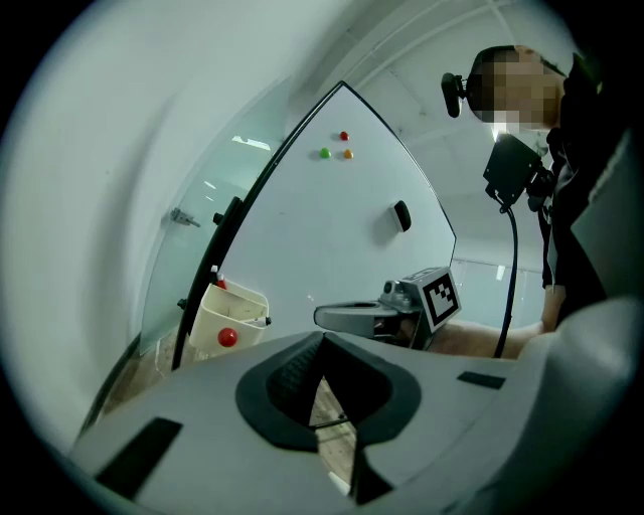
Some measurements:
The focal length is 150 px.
distance camera to the holder near (229, 321):
21.3 cm
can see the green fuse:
no
